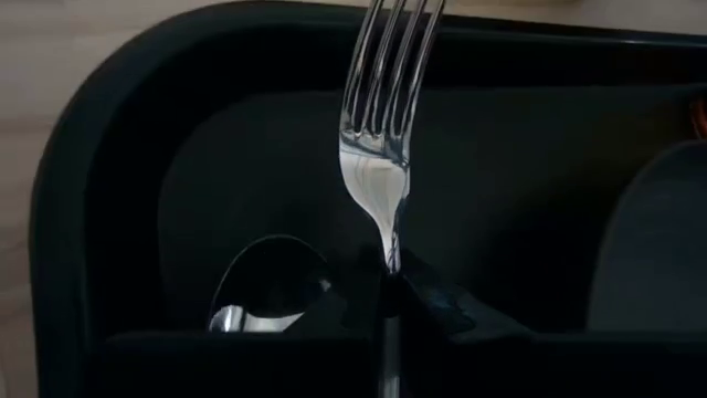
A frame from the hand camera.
1. Work out how much farther the spot at (527, 38) lies from the camera than the spot at (219, 153) does. (in metres) Round it. Just the number.
0.05
2. the depth at the spot at (166, 37), in metres? Round it. Just the number.
0.10
3. Tell me how far into the scene the spot at (286, 129) sits, measured from the camera. (in metres) Round it. Just the number.
0.12
4. what depth is the spot at (122, 80) at
(in metres) Round it. Just the number.
0.09
5. depth of the spot at (250, 210)
(in metres) Round it. Just the number.
0.11
6. Checking: how far is the spot at (228, 138) from my camera right now, in metres? Round it. Just the number.
0.11
